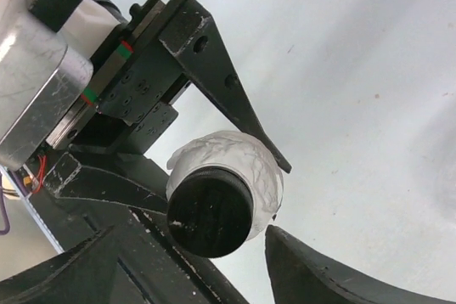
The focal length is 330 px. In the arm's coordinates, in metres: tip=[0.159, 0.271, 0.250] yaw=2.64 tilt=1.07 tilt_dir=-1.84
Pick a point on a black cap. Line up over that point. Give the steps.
Black cap: pixel (211, 206)
Spot straight below the gripper: (278, 237)
Error right in the picture ≈ 0.022 m, ignoring height (the point only appears left of the landing spot because of the viewpoint)
Error up in the picture ≈ 0.008 m
Picture right, in the arm's axes = (cos(yaw), sin(yaw)) = (cos(2.64), sin(2.64)) = (-0.877, 0.481)
Picture up, in the arm's axes = (-sin(yaw), cos(yaw)) = (-0.481, -0.877)
Move = error right * picture right + error up * picture up = 0.022 * (-0.877, 0.481) + 0.008 * (-0.481, -0.877) = (-0.023, 0.004) m
Goal = tip + move = (0.159, 0.271) + (-0.023, 0.004) = (0.136, 0.275) m
Distance to move = sqrt((-0.023)^2 + 0.004^2) = 0.023 m
Lined up already (within 0.02 m)? 0.023 >= 0.02, so no
